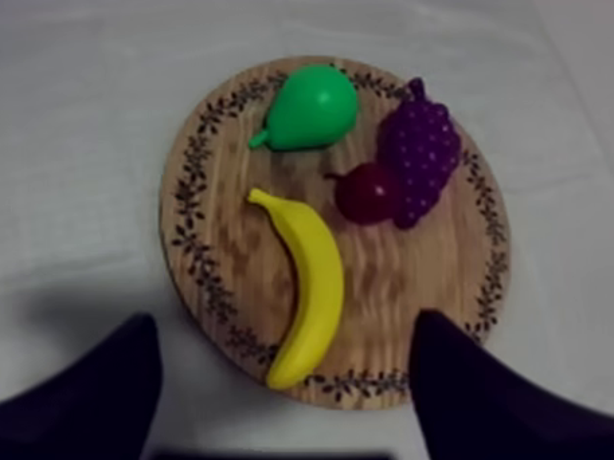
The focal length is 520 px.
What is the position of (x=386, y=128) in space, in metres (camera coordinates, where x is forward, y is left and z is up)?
(0.436, -0.067, 0.087)

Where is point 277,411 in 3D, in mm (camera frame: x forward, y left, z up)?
(356, 21, -129)

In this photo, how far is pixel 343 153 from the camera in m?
0.437

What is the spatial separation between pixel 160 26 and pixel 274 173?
16.9 cm

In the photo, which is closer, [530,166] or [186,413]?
[186,413]

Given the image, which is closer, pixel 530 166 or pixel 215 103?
pixel 215 103

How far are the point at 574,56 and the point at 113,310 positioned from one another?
60.9cm

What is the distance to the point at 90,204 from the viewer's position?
35.8 centimetres

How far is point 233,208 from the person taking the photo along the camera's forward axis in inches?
15.35

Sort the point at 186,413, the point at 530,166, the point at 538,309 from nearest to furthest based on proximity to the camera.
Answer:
the point at 186,413
the point at 538,309
the point at 530,166

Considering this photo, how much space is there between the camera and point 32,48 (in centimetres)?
37.7

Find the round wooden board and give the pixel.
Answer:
(453, 303)

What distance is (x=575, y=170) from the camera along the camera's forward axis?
1.744 feet

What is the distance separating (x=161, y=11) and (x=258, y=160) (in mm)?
168

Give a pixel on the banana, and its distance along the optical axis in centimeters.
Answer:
(311, 283), 35.6 centimeters

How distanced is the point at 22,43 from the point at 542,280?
520mm

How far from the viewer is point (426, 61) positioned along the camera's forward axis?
504 mm

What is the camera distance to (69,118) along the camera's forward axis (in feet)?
1.215

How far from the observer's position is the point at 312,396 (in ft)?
1.168
